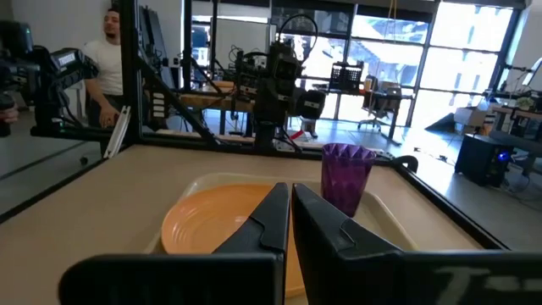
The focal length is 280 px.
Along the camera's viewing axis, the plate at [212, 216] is 15 inches out.
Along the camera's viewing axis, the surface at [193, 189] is 17 inches out.
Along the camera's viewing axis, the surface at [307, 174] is 22 inches out.
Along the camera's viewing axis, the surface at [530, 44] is 115 inches out.
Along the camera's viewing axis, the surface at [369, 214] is 18 inches out.
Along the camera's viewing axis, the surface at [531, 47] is 115 inches out.
